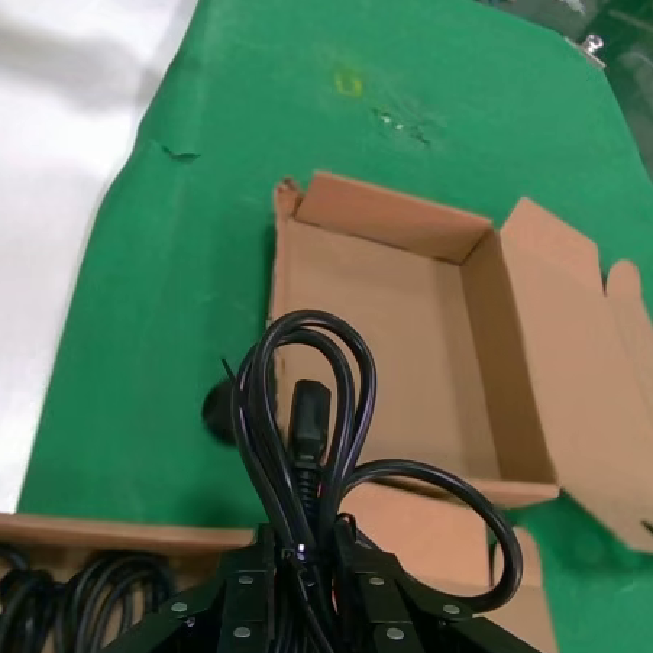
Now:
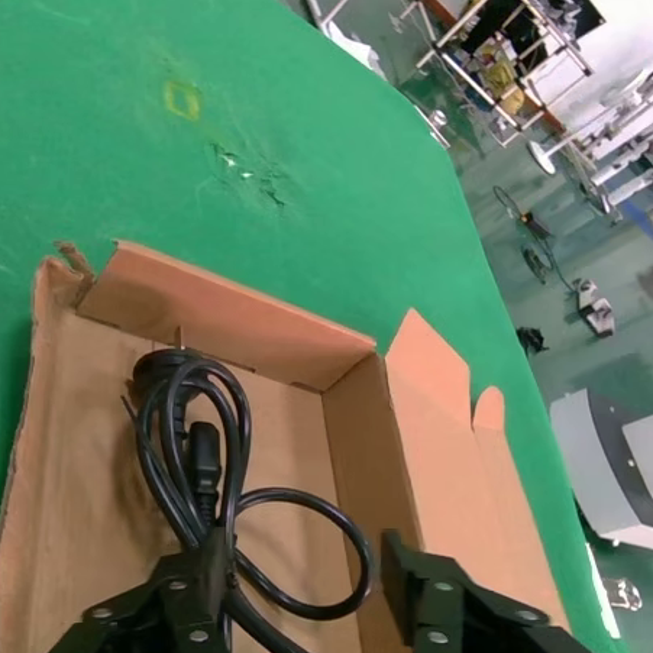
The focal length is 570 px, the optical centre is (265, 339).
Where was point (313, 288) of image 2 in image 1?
[455, 198]
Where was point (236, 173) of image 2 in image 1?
[391, 126]
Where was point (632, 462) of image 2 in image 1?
out of view
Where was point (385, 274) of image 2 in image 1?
[522, 184]
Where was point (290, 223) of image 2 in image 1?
[435, 155]
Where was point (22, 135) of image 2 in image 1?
[254, 127]
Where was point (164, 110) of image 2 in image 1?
[337, 93]
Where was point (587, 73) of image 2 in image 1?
out of view
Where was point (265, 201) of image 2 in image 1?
[415, 142]
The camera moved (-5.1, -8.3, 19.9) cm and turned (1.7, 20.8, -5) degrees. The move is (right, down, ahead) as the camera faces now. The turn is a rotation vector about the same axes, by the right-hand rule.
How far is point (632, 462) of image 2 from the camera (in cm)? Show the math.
Match in image 1: out of view, so can't triangulate
Depth ≈ 203.3 cm
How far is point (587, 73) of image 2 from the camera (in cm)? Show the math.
Match in image 1: out of view, so can't triangulate
Depth ≈ 383.6 cm
